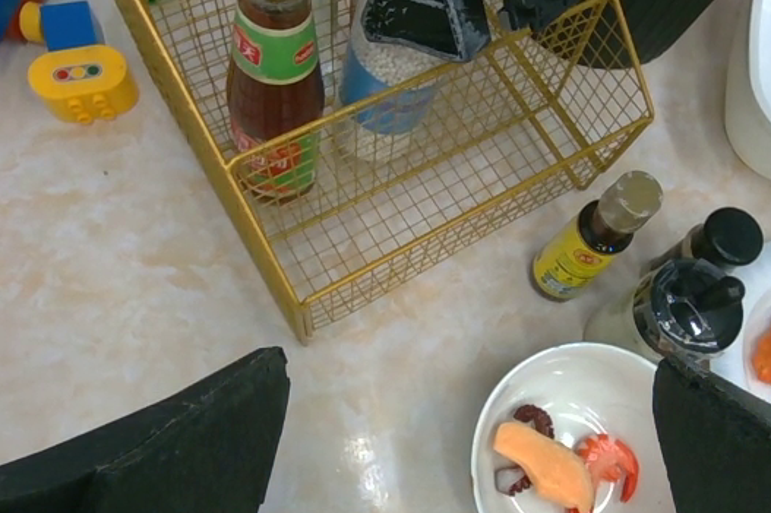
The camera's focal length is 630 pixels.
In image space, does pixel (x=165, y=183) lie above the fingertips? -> yes
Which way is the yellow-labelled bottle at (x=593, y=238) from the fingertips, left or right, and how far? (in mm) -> right 78
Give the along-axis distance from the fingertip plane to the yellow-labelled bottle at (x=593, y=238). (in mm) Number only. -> 189
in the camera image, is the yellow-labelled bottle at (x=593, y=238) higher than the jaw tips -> yes
